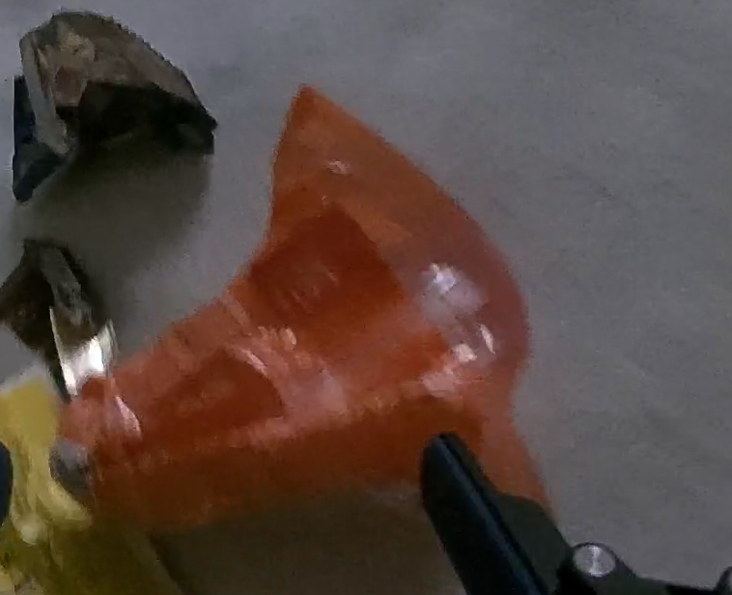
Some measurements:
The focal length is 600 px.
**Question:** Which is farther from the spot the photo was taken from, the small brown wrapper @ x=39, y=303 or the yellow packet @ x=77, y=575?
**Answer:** the small brown wrapper

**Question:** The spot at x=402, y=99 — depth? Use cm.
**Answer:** Close to 17.9 cm.

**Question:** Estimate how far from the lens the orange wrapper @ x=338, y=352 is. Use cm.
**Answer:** The orange wrapper @ x=338, y=352 sits about 12.8 cm away.

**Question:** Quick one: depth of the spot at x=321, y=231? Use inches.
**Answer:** About 5.3 in from the camera.

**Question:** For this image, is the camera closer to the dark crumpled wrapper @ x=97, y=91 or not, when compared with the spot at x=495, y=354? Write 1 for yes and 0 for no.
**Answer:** 0

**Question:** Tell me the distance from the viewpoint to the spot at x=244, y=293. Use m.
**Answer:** Around 0.138 m.

